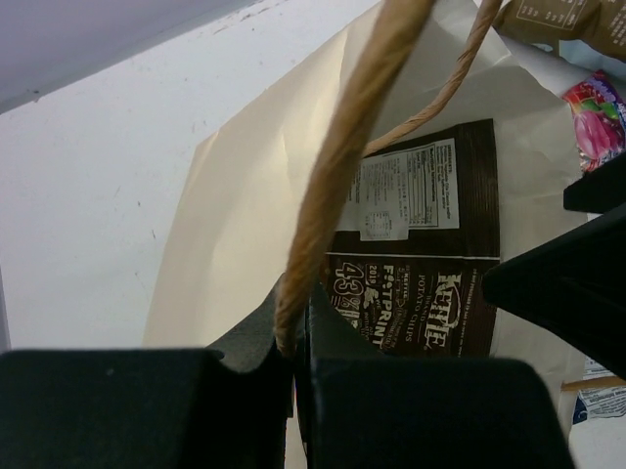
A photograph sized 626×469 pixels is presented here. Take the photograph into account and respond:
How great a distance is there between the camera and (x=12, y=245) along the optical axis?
1.615 feet

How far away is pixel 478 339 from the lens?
0.831 ft

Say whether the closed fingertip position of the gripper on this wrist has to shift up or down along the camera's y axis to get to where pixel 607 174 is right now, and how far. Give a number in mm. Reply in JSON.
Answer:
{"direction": "up", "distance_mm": 54}

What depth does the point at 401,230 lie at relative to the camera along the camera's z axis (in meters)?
0.302

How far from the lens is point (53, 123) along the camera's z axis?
0.529 m

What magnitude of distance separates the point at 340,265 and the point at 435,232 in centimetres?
9.3

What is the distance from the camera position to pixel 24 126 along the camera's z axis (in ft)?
1.755

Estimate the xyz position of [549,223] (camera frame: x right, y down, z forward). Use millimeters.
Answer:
(144, -9, 237)

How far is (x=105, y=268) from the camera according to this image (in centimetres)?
46.6

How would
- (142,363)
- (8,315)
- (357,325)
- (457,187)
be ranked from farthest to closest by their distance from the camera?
1. (8,315)
2. (357,325)
3. (457,187)
4. (142,363)

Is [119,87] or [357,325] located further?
[119,87]

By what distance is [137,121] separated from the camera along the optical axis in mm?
510

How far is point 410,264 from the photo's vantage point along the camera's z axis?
0.296m

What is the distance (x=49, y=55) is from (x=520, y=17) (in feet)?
2.011

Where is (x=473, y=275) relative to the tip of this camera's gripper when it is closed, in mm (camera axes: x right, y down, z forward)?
(114, 1, 113)

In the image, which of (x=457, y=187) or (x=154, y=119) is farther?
(x=154, y=119)

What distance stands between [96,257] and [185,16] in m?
0.360

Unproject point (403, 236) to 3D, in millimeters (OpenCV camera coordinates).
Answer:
(66, -1, 301)

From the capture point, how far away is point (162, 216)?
0.471 m

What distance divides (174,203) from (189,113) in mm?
125

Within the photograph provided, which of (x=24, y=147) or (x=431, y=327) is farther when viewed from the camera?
(x=24, y=147)

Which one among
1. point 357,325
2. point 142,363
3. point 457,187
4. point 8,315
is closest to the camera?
point 142,363

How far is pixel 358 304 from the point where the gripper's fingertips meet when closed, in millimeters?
184

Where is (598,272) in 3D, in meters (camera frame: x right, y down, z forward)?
(0.085, 0.011, 0.115)

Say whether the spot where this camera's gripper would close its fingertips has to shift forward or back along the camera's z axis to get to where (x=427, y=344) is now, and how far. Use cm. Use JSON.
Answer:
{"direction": "forward", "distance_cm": 12.7}

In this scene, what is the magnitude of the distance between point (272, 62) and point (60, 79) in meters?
0.319

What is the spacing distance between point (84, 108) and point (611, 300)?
619 mm
